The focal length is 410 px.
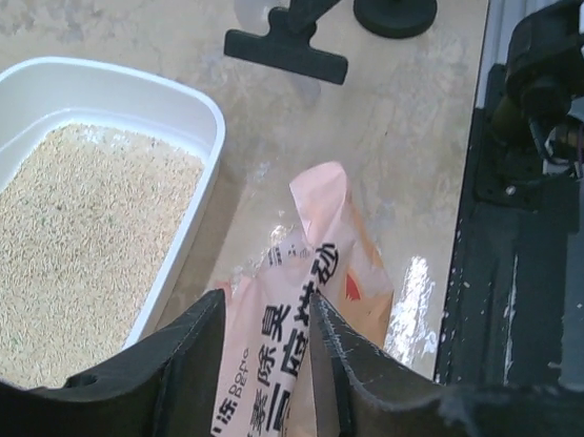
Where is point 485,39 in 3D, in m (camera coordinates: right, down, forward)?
(0.262, -0.242, 0.561)

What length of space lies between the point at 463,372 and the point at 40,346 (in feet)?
1.353

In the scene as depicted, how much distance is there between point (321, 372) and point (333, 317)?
0.020 meters

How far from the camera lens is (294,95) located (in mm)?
526

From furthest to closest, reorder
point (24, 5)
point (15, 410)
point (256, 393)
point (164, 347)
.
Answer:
point (24, 5) → point (256, 393) → point (164, 347) → point (15, 410)

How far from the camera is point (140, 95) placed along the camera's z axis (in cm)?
46.1

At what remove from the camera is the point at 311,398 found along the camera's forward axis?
0.891ft

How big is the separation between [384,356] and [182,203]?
0.398m

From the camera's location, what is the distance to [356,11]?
1.895ft

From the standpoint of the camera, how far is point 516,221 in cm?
44.3

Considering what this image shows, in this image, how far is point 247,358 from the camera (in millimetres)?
259

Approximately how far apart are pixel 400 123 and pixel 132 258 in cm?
34.9

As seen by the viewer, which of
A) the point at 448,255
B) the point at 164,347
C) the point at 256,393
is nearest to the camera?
the point at 164,347

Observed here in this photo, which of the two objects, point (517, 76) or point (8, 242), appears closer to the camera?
point (517, 76)

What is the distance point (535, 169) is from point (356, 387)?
47.2cm

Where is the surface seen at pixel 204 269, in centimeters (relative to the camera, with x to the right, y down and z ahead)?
(-9.3, 5.4, 43.2)

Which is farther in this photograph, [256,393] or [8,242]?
[8,242]

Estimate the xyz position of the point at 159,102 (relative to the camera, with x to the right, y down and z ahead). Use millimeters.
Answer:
(-148, -129, 460)

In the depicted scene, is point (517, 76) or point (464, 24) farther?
point (464, 24)

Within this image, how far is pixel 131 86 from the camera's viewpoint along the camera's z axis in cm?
45.4

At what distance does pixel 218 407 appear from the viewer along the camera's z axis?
262mm

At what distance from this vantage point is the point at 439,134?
1.638 feet

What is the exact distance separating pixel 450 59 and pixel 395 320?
1.180ft
